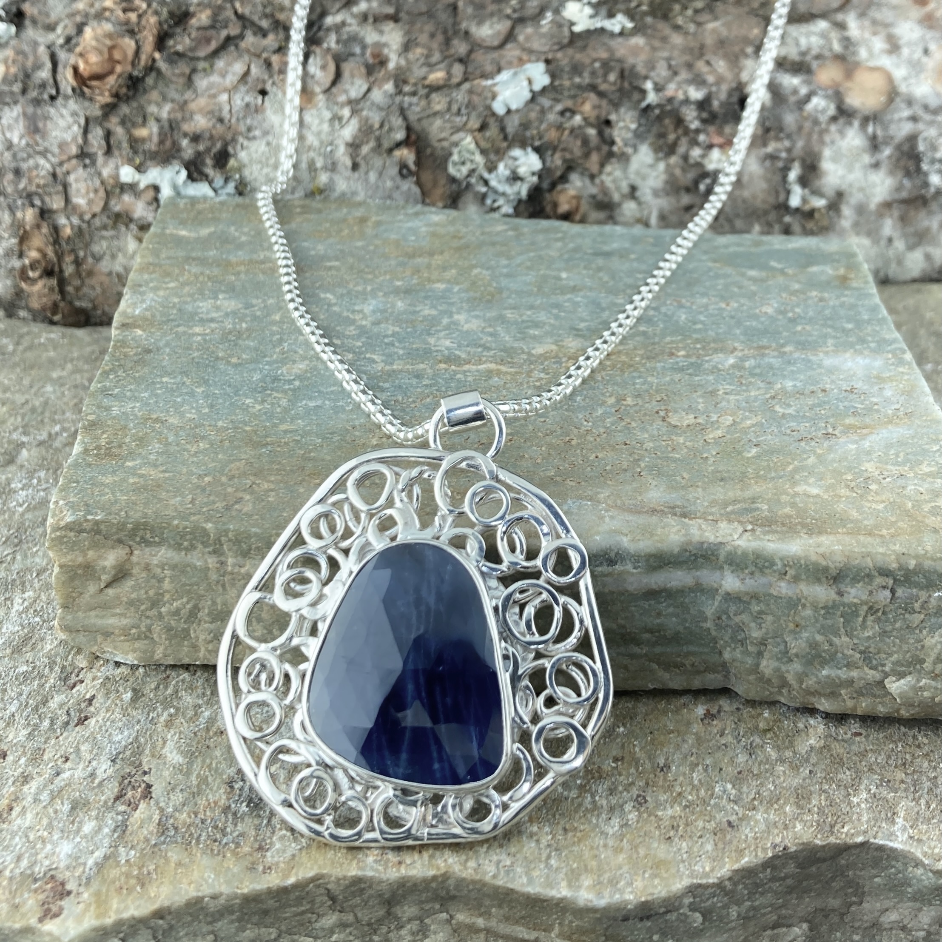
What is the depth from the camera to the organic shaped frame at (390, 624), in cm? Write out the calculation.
Opposite edges: (415, 448), (415, 844)
Physical size parallel to the image plane ≈ 4.8 cm
Size in pixels = 844 − 448 = 396 px
Focal length ≈ 1020 px
Distance = focal length × physical size ÷ size in pixels = 1020 × 4.8 ÷ 396 = 12.4 cm
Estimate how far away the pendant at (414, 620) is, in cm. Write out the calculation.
Opposite edges: (240, 765), (579, 539)
Physical size parallel to the image plane ≈ 5.0 cm
Size in pixels = √((579 − 240)² + (765 − 539)²) = 407 px
Distance = focal length × physical size ÷ size in pixels = 1020 × 5.0 ÷ 407 = 12.5 cm
